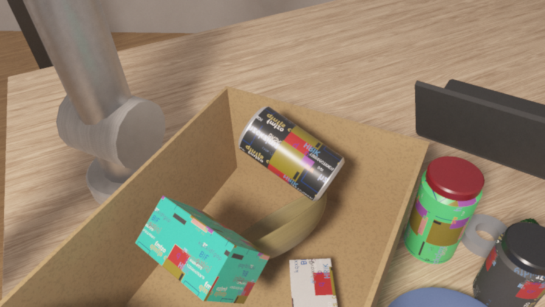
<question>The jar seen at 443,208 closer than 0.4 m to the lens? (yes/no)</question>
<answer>no</answer>
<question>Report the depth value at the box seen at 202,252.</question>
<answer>0.409 m</answer>
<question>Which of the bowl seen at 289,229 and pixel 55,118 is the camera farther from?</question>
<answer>pixel 55,118</answer>
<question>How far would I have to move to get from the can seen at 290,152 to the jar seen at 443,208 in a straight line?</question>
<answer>0.197 m</answer>
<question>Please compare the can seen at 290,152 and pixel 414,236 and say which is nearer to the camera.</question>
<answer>the can seen at 290,152</answer>
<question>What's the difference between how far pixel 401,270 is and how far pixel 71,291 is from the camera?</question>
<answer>0.127 m</answer>
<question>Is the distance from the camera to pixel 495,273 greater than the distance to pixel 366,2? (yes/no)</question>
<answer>no</answer>
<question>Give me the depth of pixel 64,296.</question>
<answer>0.434 m</answer>
